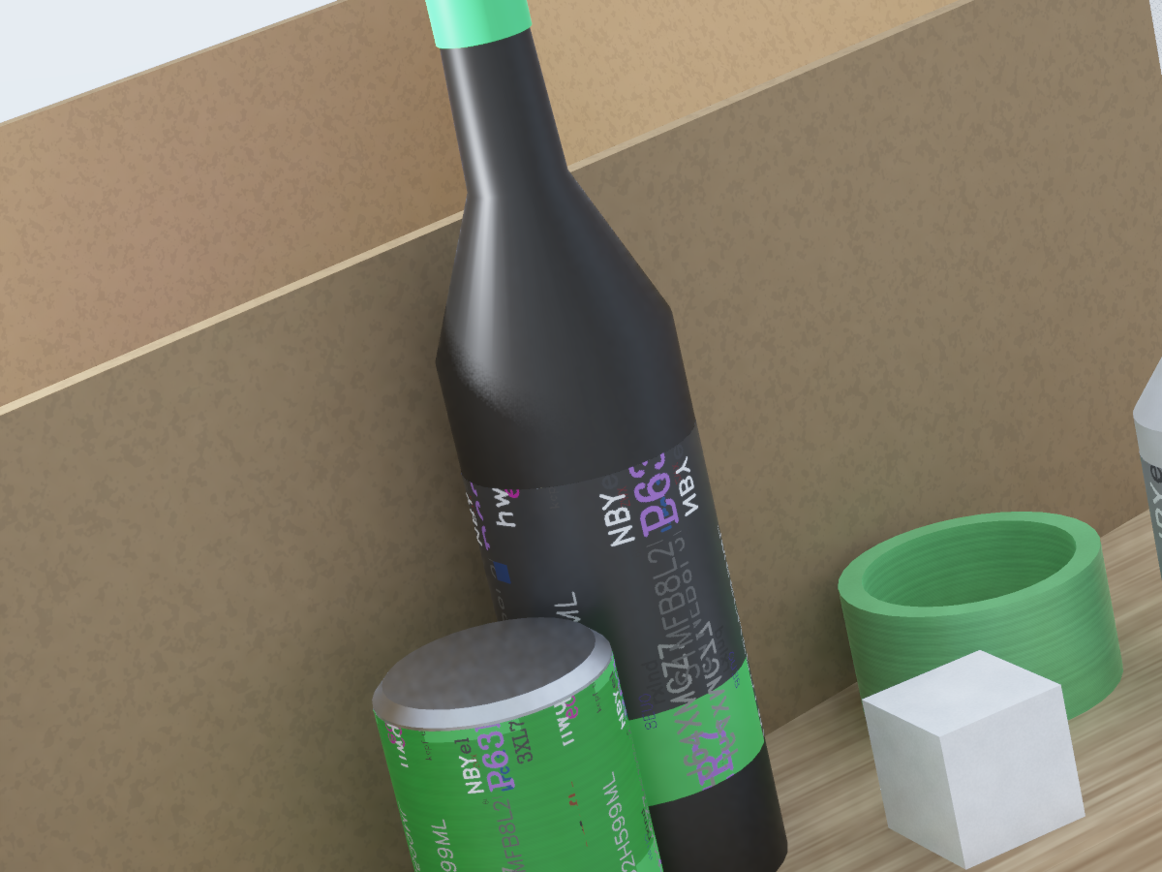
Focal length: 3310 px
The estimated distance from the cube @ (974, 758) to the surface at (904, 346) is 214 mm.
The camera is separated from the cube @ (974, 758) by 1039 mm.
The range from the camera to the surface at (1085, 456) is 1278 mm.
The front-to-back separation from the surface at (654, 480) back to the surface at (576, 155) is 540 mm.
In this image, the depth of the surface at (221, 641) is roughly 1019 mm.
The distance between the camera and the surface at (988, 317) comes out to 1234 mm.
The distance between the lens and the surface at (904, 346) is 1206 mm.
